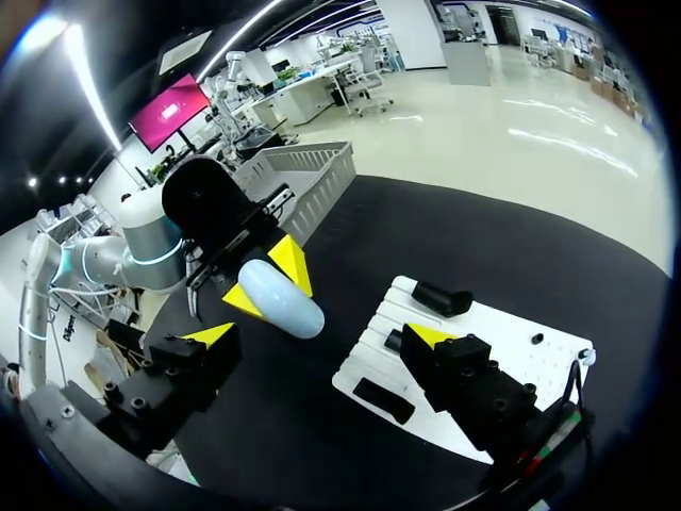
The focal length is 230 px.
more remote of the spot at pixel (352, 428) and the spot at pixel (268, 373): The spot at pixel (268, 373)
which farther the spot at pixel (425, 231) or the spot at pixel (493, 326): The spot at pixel (425, 231)
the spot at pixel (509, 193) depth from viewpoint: 43 in
